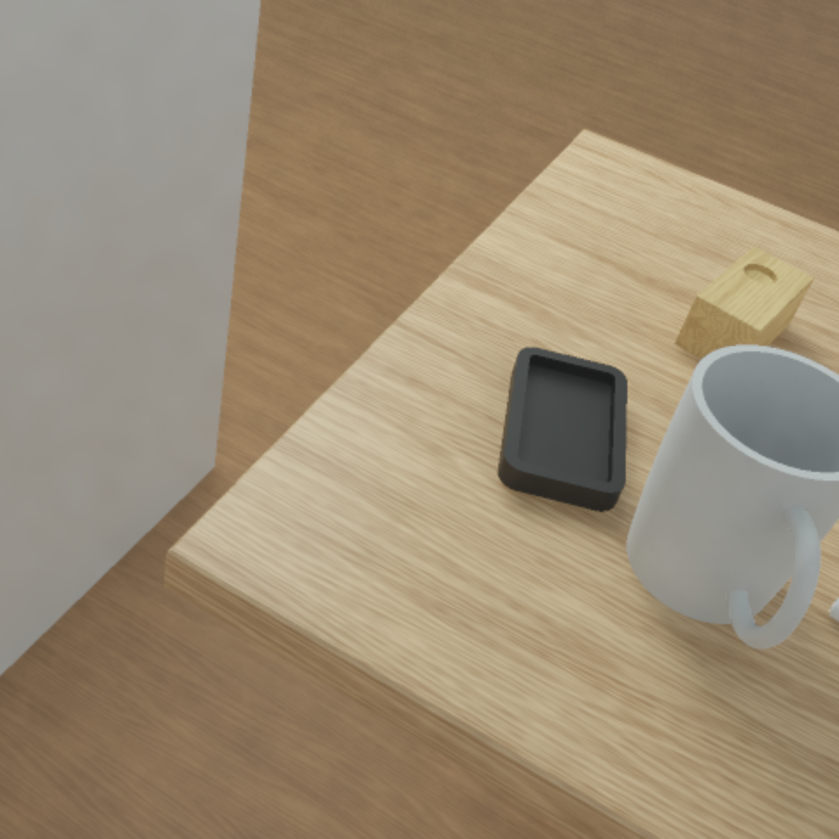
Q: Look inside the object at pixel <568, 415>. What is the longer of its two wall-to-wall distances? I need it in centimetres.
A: 9.4
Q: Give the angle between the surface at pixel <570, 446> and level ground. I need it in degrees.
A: 0
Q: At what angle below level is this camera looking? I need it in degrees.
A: 42
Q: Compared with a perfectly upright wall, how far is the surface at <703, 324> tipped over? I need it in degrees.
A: 0
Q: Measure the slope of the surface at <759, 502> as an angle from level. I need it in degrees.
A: 89
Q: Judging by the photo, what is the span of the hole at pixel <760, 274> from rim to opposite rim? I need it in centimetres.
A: 2.2
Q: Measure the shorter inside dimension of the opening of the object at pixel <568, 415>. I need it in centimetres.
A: 5.2
